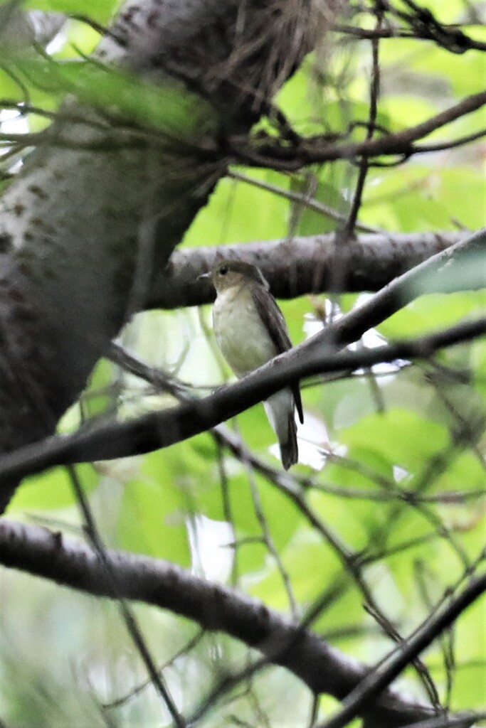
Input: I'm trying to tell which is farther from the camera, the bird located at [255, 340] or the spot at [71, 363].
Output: bird located at [255, 340]
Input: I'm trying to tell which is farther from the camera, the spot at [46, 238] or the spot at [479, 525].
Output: spot at [479, 525]
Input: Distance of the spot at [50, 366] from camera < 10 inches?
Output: no
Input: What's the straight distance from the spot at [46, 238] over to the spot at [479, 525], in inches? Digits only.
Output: 10.0
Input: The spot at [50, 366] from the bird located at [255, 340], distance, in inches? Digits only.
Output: 12.5
